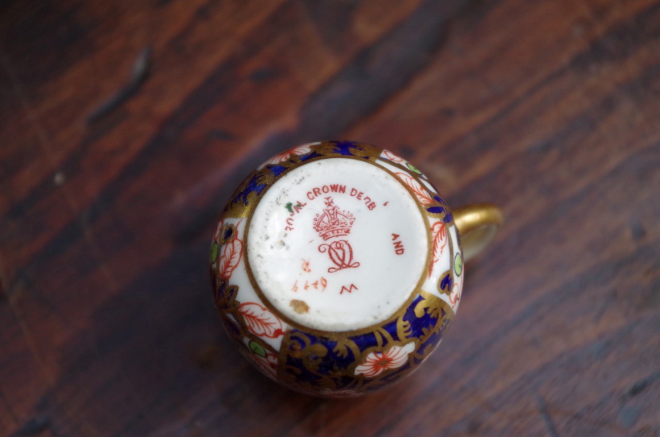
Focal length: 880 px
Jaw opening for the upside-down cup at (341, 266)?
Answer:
The upside-down cup at (341, 266) has a width of 1.9 in.
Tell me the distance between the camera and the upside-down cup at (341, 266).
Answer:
The scene depth at the upside-down cup at (341, 266) is 6.5 in.
